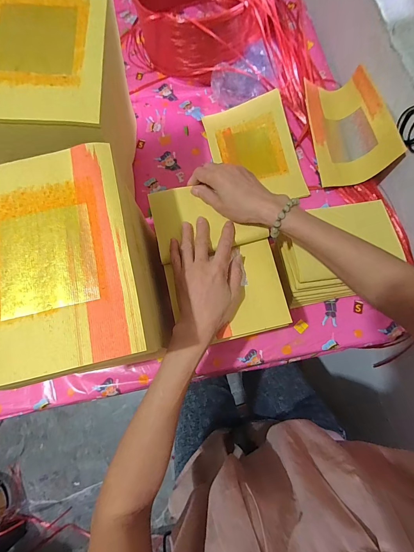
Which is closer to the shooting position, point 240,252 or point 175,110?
point 240,252

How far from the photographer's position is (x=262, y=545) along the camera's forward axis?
220mm

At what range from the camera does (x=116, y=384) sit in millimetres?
463

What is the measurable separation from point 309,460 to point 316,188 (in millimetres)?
467

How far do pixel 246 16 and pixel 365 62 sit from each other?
0.246m

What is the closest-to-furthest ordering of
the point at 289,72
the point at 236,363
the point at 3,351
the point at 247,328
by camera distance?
the point at 3,351, the point at 247,328, the point at 236,363, the point at 289,72

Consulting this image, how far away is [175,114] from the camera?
0.611 meters

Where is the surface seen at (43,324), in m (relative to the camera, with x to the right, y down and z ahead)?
(-0.151, 0.045, 0.253)

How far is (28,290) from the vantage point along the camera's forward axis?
26.3cm

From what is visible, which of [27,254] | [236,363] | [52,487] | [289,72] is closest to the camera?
[27,254]

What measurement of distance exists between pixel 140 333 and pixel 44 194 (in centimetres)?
18.2

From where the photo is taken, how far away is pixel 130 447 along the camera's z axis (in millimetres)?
308

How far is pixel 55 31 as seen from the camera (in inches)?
13.13

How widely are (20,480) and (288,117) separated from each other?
1.534m

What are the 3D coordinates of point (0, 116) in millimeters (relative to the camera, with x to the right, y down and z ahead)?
(-221, -170, 299)

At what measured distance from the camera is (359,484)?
9.12 inches

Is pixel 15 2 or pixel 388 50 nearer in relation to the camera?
pixel 15 2

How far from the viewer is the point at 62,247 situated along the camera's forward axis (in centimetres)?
27.6

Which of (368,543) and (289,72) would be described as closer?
(368,543)

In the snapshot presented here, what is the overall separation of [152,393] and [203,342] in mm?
86

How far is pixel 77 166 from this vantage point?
301mm

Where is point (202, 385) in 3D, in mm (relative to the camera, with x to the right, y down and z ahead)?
(-11, 265, 666)

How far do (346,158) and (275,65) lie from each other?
0.237 m
